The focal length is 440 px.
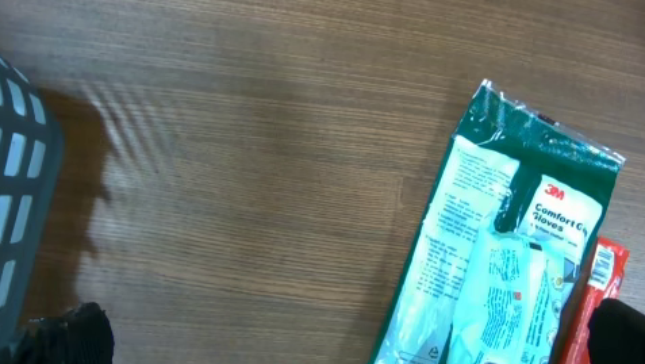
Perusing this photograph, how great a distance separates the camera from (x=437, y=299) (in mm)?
297

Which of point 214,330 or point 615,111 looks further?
point 615,111

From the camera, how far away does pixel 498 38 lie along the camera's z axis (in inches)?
13.14

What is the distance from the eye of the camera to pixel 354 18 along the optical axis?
327mm

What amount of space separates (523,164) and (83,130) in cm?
31.3

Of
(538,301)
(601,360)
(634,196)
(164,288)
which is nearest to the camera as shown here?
(601,360)

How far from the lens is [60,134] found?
301mm

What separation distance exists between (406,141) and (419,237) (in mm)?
72

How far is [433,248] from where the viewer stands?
0.302 metres

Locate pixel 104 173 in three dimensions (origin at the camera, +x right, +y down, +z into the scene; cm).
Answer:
(-14.7, -0.6, 31.0)

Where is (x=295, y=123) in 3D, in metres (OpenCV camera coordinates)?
(-0.019, -0.042, 0.320)

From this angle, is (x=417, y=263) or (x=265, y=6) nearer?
(x=417, y=263)

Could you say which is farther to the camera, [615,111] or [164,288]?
[615,111]

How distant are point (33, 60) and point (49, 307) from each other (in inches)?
6.55

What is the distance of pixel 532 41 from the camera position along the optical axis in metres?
0.336

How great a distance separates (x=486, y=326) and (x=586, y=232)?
115 millimetres

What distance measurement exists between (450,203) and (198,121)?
188mm

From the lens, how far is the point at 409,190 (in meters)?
0.322

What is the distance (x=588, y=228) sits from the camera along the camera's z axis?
12.45 inches

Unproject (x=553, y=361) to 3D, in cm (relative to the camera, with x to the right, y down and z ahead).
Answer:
(17.0, 13.2, 31.0)

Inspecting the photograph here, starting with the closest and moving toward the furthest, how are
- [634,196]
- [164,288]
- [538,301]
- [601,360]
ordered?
[601,360] < [538,301] < [164,288] < [634,196]

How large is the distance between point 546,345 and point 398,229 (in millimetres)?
125

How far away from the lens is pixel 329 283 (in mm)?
315
